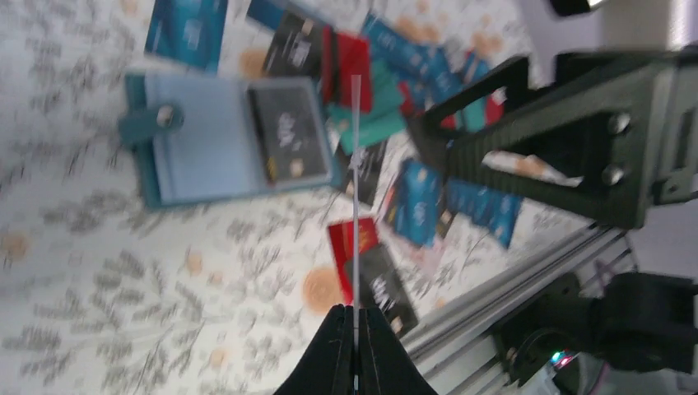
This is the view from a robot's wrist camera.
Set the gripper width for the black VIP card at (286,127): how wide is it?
Approximately 0.051m
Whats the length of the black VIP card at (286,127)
Approximately 0.081m
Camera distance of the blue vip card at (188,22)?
Approximately 0.292m
